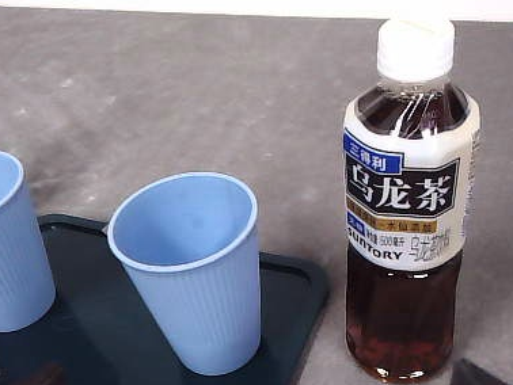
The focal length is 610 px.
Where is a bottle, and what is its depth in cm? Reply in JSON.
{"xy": [411, 132], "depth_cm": 25.6}
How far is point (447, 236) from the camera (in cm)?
29.0
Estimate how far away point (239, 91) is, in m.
0.648
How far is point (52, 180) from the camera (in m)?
0.571
